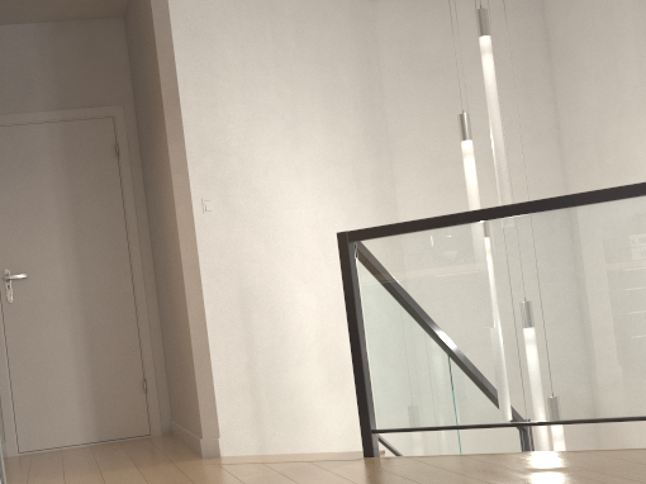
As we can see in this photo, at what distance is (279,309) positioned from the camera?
244 inches

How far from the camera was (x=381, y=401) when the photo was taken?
4.91m

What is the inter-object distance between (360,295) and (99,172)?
275cm

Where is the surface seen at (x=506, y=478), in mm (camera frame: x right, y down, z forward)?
(646, 836, 3971)

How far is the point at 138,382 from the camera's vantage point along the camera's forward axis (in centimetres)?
708

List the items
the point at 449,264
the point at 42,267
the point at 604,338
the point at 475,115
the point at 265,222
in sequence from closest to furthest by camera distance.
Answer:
the point at 604,338
the point at 449,264
the point at 265,222
the point at 42,267
the point at 475,115

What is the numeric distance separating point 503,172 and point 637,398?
1.71 meters

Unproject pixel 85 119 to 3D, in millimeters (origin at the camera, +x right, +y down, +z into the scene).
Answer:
(-1516, -779, 7144)

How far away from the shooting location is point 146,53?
624 centimetres

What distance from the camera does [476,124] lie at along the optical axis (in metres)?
7.77

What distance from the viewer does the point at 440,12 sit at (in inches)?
306

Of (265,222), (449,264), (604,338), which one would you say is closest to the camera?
(604,338)

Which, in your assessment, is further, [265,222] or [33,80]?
[33,80]

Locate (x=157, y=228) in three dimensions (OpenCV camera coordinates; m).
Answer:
(-0.98, -0.08, 6.65)

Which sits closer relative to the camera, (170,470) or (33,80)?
(170,470)

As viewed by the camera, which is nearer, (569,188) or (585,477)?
(585,477)

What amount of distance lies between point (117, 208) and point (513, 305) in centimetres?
333

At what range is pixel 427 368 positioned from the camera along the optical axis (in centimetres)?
480

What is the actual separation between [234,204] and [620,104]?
2.64 m

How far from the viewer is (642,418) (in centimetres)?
432

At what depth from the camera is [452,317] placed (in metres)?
4.74

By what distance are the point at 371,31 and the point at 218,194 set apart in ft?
7.46

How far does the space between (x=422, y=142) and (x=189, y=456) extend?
296 centimetres
